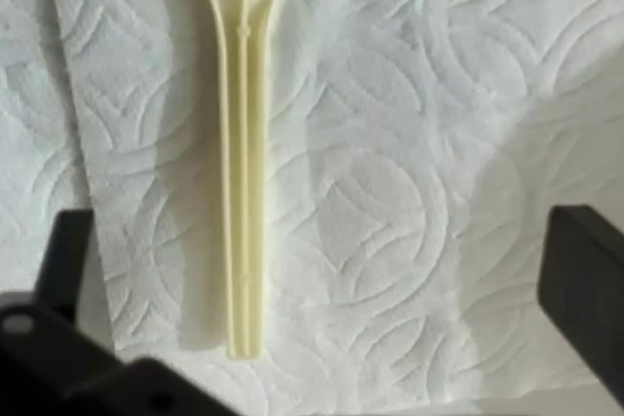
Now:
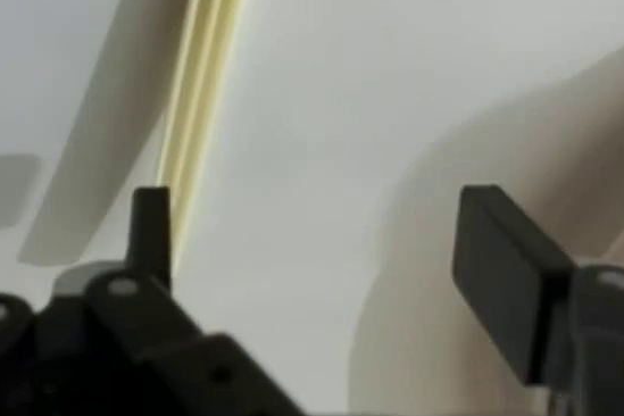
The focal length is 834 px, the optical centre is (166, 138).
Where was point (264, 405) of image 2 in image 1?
on the gripper
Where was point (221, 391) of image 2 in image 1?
on the gripper
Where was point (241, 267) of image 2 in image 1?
out of view
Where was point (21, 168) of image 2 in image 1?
out of view
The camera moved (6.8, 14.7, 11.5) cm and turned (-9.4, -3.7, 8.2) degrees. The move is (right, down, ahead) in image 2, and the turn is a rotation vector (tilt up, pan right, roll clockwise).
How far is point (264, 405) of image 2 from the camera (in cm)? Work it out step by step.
In image 1: it moves with the camera, so can't triangulate
Depth by eye ~ 9.1 cm
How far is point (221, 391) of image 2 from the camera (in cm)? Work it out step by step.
In image 1: it moves with the camera, so can't triangulate
Depth by eye ~ 9.3 cm
